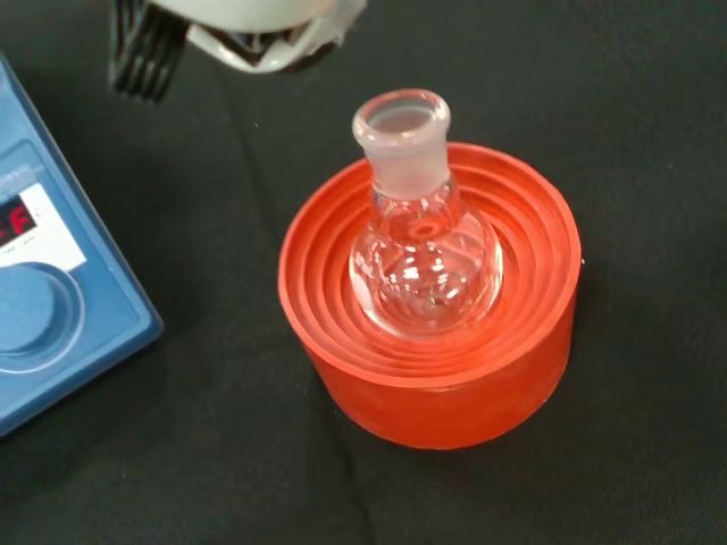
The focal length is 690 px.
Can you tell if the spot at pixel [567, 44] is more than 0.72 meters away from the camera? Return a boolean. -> False
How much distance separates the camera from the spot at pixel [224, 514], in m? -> 0.232
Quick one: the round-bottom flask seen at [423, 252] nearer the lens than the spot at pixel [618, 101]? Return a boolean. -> True
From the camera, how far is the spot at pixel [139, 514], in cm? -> 23.7
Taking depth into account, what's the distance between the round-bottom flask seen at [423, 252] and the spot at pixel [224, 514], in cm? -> 11.0
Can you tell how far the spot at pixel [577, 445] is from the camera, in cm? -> 22.4
